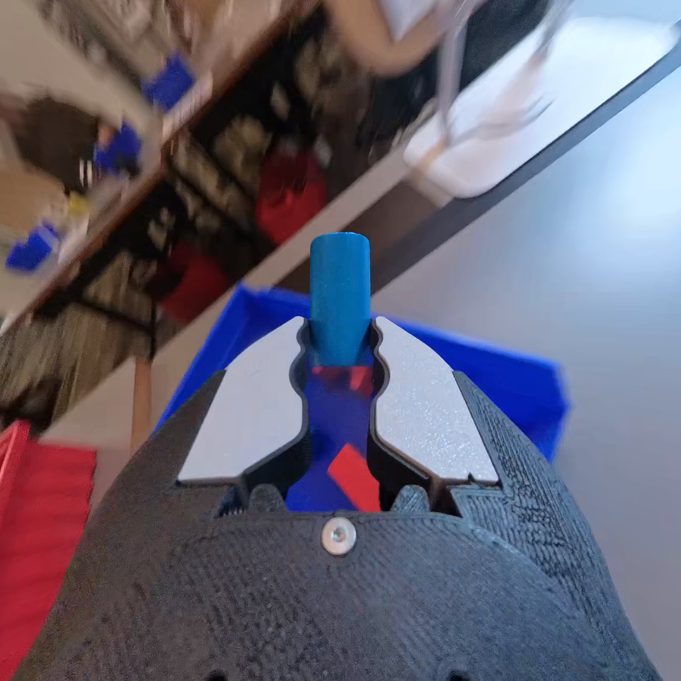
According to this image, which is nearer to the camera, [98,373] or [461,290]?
[461,290]

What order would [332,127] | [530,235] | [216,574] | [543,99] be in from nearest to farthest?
[216,574]
[530,235]
[543,99]
[332,127]

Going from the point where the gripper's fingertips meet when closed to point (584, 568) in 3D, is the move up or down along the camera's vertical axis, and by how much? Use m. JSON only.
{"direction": "down", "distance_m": 0.048}

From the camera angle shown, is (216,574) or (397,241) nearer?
(216,574)

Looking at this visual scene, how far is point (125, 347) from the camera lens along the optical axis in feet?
7.47

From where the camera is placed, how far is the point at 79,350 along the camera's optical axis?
2.69m

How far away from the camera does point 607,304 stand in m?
0.23

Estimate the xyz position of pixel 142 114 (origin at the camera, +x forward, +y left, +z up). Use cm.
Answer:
(248.1, 171.7, 196.6)

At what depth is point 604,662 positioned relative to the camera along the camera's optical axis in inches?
1.49

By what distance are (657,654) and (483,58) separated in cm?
215.2

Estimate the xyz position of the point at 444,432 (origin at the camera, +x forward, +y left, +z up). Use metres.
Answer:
(0.073, -0.027, -0.024)

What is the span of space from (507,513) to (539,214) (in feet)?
1.05

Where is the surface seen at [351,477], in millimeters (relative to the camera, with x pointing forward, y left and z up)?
(253, -10, -122)

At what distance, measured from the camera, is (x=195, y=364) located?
0.949 feet

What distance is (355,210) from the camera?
418 mm

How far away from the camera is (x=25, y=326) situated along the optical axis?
152.37 inches

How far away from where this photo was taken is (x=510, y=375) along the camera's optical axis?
17.2 cm

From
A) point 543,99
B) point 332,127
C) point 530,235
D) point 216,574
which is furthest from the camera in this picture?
point 332,127

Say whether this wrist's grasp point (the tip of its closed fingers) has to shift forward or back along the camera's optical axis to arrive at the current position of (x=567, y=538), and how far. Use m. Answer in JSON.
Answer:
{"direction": "back", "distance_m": 0.091}

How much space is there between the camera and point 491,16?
5.096 ft

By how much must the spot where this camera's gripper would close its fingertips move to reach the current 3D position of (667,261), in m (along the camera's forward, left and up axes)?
(0.075, -0.251, 0.052)

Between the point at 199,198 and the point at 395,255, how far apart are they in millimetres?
1697

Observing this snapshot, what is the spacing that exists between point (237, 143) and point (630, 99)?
316.9 cm

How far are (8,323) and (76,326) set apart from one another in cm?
192.9

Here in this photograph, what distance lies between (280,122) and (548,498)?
228.5 centimetres

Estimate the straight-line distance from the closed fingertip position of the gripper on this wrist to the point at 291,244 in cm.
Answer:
35.9
